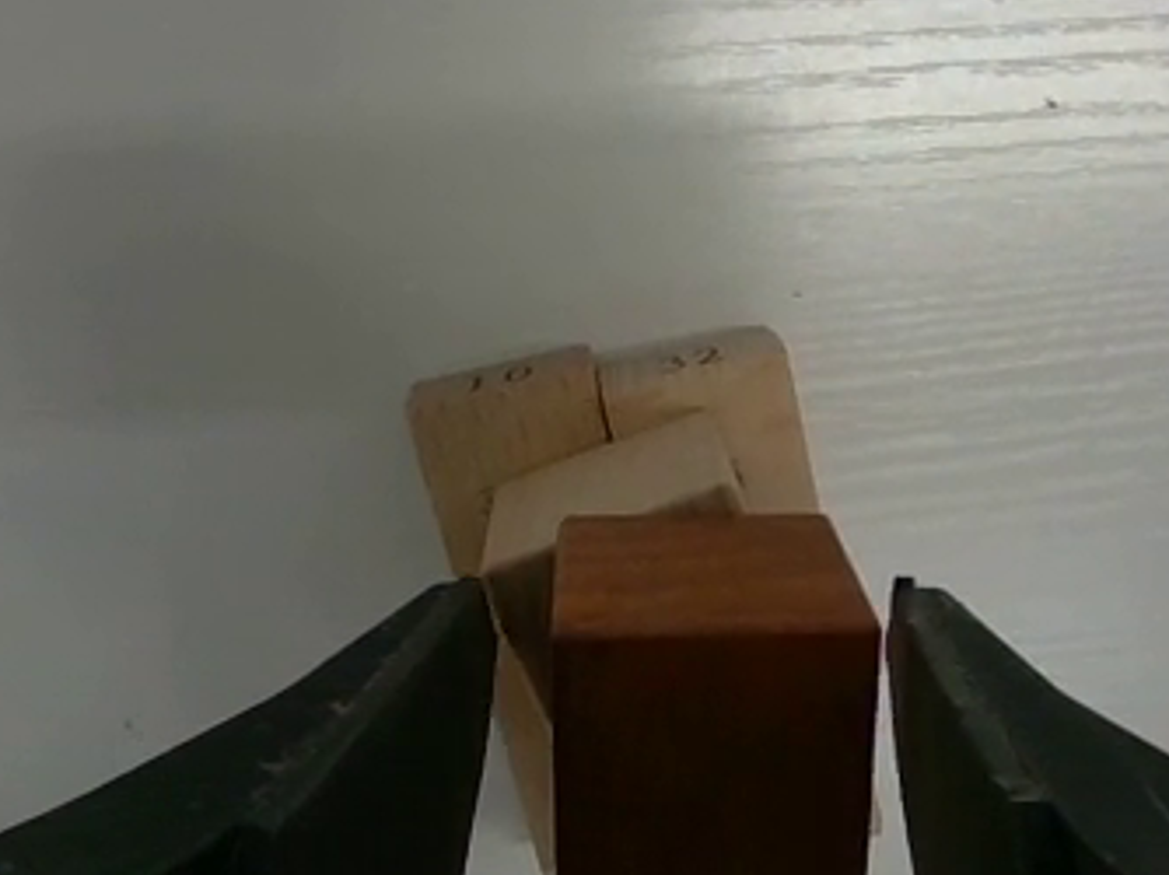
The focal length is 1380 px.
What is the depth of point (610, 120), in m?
0.178
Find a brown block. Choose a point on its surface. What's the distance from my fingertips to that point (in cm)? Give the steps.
Where the fingertips would meet: pixel (682, 610), depth ≈ 14.9 cm
Brown block: pixel (712, 638), depth ≈ 12.2 cm
Ahead = object depth - fingertip depth = 12.2 - 14.9 = -2.7 cm
Right of the fingertips ≈ 0.4 cm
Down from the fingertips ≈ -0.1 cm
Straight-line distance = √(ahead² + right² + down²) = √((-2.7)² + 0.4² + (-0.1)²) = 2.7 cm
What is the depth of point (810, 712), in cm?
12.4
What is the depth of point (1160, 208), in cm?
19.0
